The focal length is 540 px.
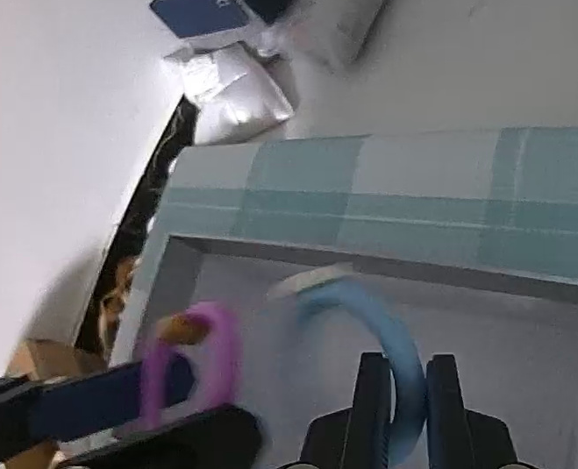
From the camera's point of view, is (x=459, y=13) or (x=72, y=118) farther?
(x=72, y=118)

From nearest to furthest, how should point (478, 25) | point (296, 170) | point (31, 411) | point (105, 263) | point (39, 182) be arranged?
point (31, 411), point (296, 170), point (478, 25), point (39, 182), point (105, 263)

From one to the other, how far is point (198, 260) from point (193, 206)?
3.67 inches

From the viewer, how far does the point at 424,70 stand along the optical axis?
2.754 feet

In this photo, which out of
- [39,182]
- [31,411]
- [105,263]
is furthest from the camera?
[105,263]

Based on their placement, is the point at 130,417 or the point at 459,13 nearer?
the point at 130,417

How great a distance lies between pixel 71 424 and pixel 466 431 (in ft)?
0.42

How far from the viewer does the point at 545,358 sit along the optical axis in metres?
0.17

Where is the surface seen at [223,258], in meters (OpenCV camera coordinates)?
(-0.030, 0.011, 0.247)

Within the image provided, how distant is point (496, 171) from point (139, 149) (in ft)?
3.06

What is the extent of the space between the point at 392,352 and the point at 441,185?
0.14m

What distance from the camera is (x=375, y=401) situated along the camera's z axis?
9.6 cm

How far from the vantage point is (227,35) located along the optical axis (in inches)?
37.41

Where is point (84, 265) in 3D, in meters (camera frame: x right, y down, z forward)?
(-0.405, 0.059, 1.010)

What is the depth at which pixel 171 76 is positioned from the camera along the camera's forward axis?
1.07m

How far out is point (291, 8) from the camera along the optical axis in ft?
2.96

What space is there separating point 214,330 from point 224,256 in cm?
10.2

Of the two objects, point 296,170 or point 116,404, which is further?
point 296,170

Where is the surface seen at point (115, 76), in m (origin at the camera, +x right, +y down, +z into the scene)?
(-0.348, -0.298, 0.985)

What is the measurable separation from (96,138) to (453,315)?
3.026 ft

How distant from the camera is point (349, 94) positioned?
911mm

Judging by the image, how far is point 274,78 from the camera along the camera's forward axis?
1.04m

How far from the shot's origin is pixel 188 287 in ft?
0.81
